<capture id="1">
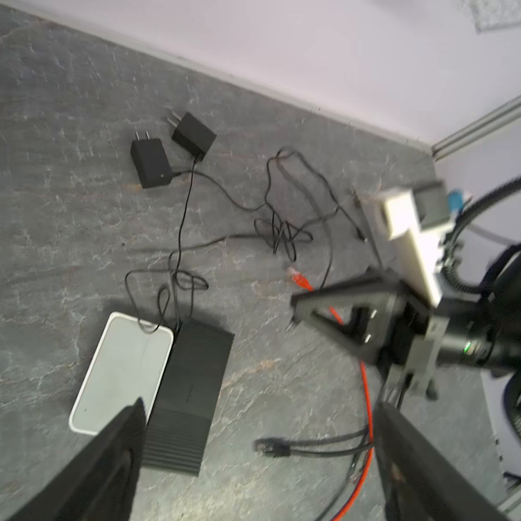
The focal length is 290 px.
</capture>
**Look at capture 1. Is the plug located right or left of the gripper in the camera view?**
left

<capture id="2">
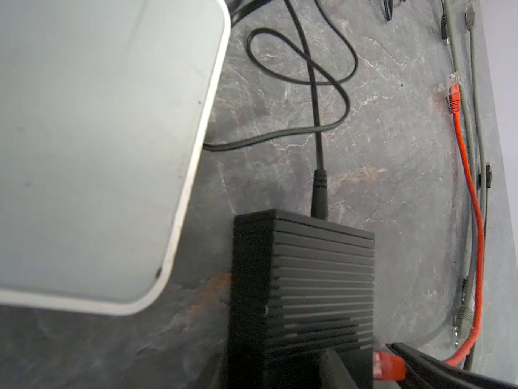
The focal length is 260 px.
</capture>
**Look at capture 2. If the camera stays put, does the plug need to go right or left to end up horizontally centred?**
left

